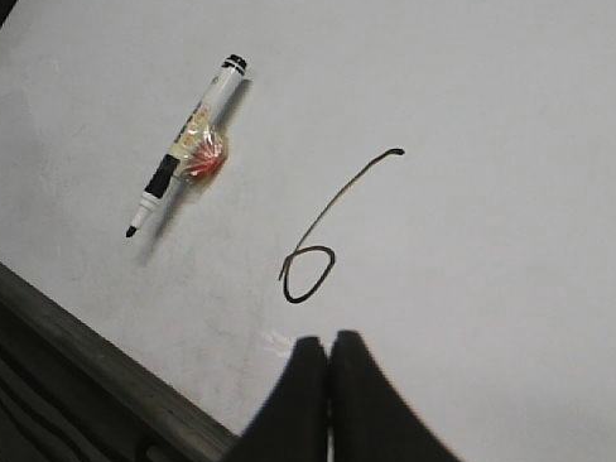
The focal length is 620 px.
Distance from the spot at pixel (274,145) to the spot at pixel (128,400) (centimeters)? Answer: Roughly 17.5 cm in a straight line.
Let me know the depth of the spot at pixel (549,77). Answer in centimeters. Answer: About 29.4 cm from the camera.
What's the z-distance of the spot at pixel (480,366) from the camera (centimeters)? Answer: The camera is 26.2 cm from the spot at pixel (480,366).
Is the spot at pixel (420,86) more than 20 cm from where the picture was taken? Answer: yes
